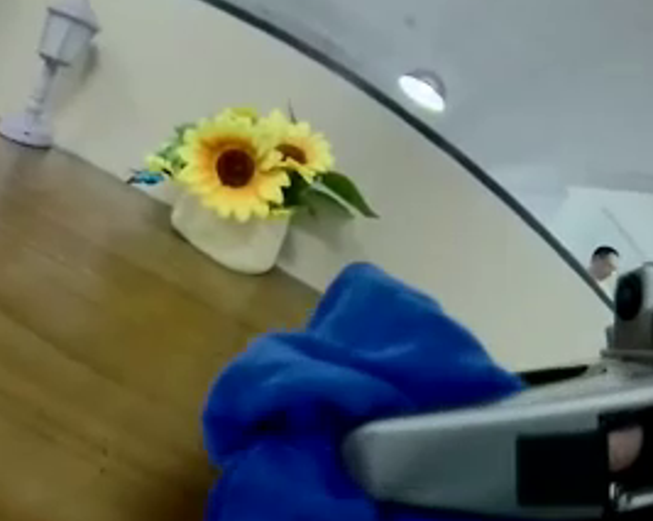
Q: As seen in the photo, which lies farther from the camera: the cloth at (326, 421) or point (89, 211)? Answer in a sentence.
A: Of the cloth at (326, 421) and point (89, 211), the more remote from the camera is point (89, 211).
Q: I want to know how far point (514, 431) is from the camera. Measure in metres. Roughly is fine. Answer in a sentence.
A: In this image, the depth of point (514, 431) is roughly 0.08 m.
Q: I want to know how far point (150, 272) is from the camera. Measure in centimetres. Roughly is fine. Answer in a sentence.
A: Point (150, 272) lies at roughly 28 cm from the camera.
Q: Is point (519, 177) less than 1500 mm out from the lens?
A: No.
